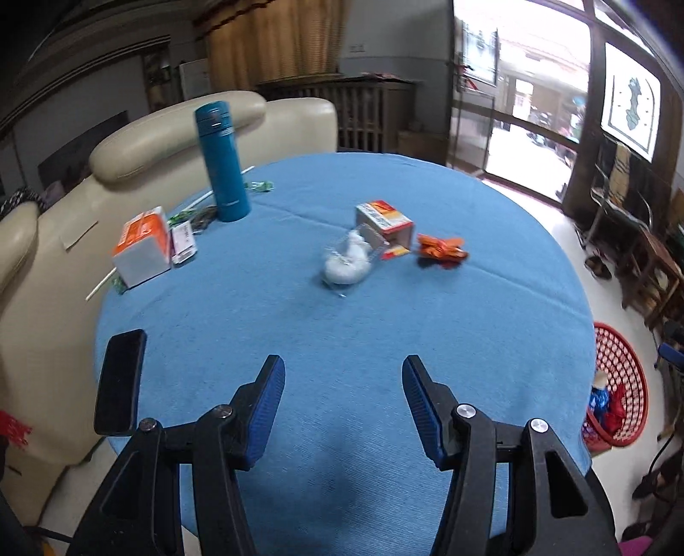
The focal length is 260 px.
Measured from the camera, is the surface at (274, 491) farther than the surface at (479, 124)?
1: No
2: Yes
1: No
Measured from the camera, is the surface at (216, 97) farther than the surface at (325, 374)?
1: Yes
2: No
1: Yes
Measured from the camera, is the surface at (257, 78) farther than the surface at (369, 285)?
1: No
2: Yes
2: Yes
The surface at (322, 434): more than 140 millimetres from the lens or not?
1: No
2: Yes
2: Yes
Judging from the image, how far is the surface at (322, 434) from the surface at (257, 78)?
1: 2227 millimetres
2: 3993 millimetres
2: 3993 millimetres
